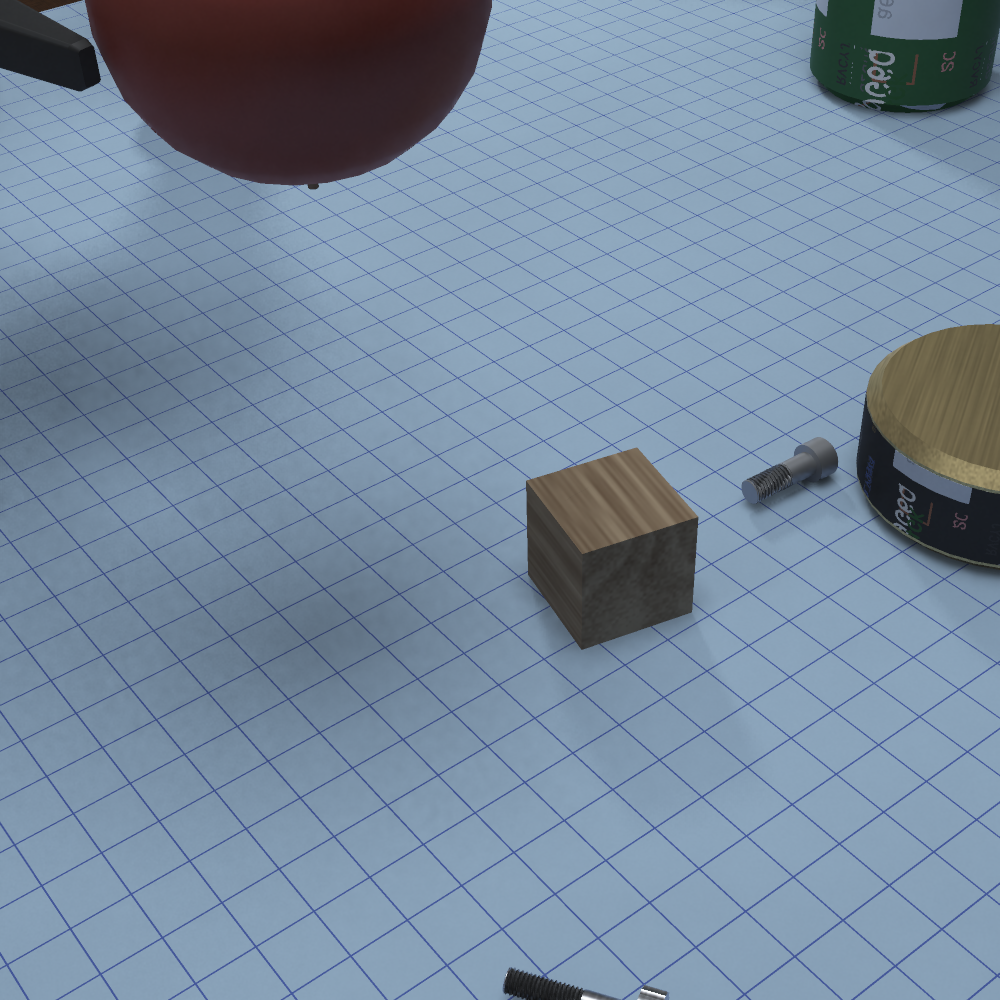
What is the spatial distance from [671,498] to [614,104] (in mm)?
329

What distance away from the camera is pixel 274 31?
287 mm

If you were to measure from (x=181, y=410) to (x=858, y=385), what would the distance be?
227 mm

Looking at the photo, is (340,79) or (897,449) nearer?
(340,79)

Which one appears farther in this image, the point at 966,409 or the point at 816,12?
the point at 816,12

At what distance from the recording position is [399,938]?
35.8cm

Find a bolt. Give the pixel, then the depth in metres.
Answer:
(793, 470), 0.475 metres

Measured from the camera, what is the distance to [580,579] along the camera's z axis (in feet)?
1.36

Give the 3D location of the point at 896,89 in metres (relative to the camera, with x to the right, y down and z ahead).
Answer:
(0.171, -0.177, 0.675)

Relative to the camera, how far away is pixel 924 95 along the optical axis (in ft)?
2.22

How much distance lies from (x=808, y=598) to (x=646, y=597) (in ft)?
0.16

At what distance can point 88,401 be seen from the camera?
20.89 inches

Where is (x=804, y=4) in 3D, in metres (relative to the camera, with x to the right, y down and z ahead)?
(0.153, -0.249, 0.788)

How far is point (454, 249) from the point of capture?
1.983 ft

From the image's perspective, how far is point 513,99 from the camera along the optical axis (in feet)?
2.33

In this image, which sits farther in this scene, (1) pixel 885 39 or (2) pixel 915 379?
(1) pixel 885 39

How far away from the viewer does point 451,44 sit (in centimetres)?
30.6

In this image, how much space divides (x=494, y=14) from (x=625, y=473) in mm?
428
